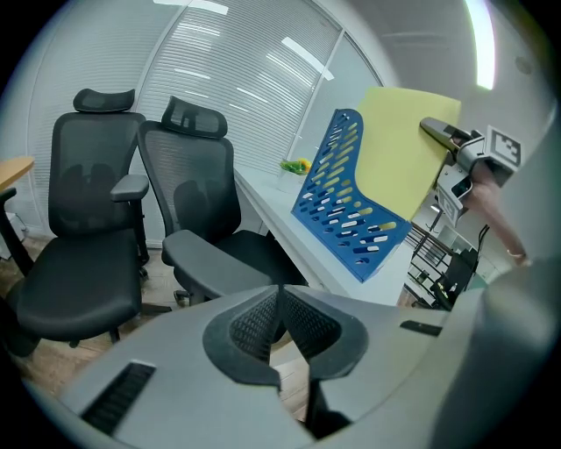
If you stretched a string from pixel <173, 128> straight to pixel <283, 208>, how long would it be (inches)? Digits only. 22.0
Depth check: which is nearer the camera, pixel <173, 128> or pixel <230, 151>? pixel <173, 128>
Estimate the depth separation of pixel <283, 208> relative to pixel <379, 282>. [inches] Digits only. 6.5
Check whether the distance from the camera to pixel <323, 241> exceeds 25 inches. No
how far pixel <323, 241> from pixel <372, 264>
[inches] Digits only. 4.3
